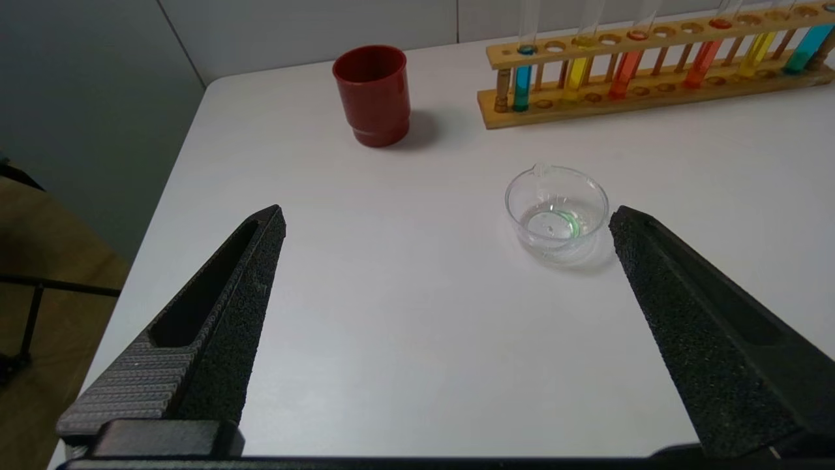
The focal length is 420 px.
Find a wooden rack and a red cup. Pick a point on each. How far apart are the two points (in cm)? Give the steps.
Wooden rack: pixel (656, 90), depth ≈ 49.7 cm
Red cup: pixel (369, 69), depth ≈ 49.6 cm
Offset in the image plane ≈ 34.2 cm
Depth offset = 49.7 - 49.6 = 0.1 cm
Straight-line distance = √(offset in the image plane² + depth offset²) = √(34.2² + 0.1²) = 34.2 cm
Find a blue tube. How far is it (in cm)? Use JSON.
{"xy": [816, 34], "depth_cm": 46.3}
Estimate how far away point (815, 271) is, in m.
0.35
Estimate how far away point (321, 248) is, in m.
0.42
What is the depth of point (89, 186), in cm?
84.3
